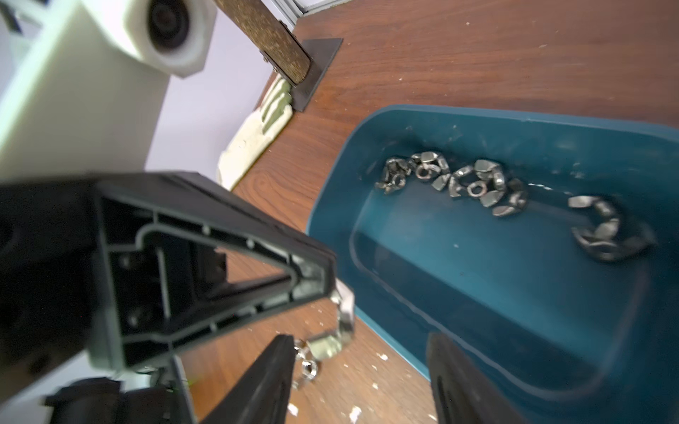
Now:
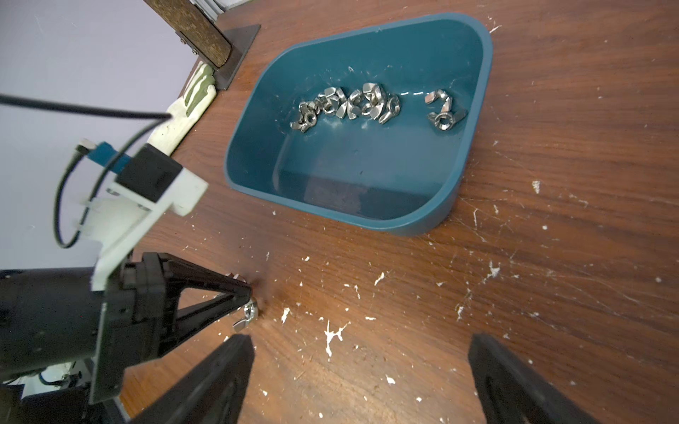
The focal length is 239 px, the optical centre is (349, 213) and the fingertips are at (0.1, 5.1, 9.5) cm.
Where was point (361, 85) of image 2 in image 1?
[473, 158]
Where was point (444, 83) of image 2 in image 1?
[606, 186]
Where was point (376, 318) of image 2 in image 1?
out of view
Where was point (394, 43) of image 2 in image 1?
[547, 133]
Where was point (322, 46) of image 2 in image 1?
[433, 112]
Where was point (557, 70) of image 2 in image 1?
out of view
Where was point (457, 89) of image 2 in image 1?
[634, 203]
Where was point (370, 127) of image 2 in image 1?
[478, 216]
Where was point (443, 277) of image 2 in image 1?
out of view
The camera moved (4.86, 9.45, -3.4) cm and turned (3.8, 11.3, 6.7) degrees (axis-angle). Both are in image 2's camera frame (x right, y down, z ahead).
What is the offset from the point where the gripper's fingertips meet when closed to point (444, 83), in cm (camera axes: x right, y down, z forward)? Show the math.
Same point in image 1: (606, 186)
Lens distortion: small
With the camera's turn undone = (606, 186) rotated by (-3.8, -11.3, -6.7) degrees = (517, 183)
Disparity in y = 183 - 83 = 100 px
Pixels from centre = 183 - 213 = -30 px
Depth = (focal length · move down - pixels from centre · move ahead) / disparity = (239 · 9.45 - (-30) · (-3.4)) / 100 = (2258.55 - 102) / 100 = 2156.55 / 100 = 21.6 cm
Right of the camera ≈ 8.6 cm
Down from the camera ≈ -11.0 cm
From the fingertips = (right, down, depth) - fingertips = (8.6, -11.0, 21.6) - (0.1, 5.1, 9.5) = (8.5, -16.1, 12.1) cm
Between the fingers? no
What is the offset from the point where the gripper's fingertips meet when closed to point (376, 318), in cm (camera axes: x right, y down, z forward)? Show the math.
Same point in image 1: out of view, so can't triangulate
Estimated depth ≈ 20.1 cm
Right of the camera ≈ 2.2 cm
Down from the camera ≈ 8.3 cm
From the fingertips = (right, down, depth) - fingertips = (2.2, 8.3, 20.1) - (0.1, 5.1, 9.5) = (2.1, 3.2, 10.6) cm
Between the fingers? no
